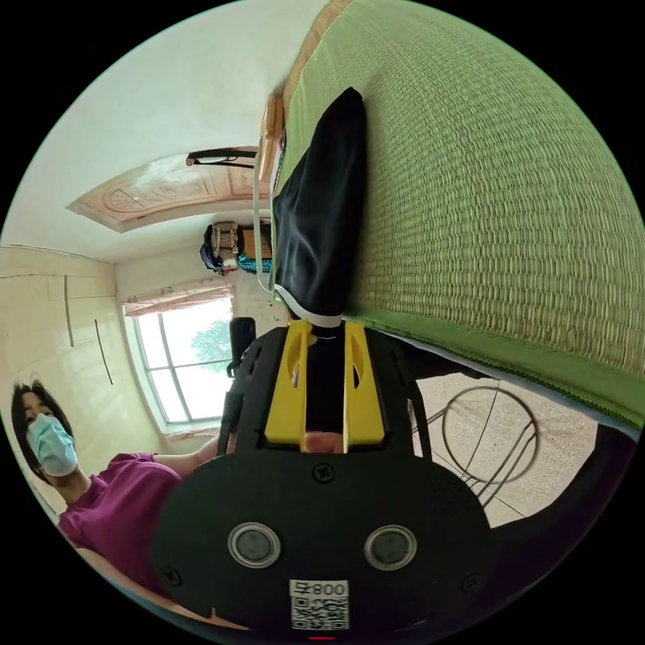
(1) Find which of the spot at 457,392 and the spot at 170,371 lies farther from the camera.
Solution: spot at 170,371
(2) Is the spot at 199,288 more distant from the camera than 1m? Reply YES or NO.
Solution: YES.
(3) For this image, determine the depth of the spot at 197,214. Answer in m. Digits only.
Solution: 1.8
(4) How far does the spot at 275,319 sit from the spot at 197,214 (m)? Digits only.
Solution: 2.3
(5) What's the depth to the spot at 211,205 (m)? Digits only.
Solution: 1.8
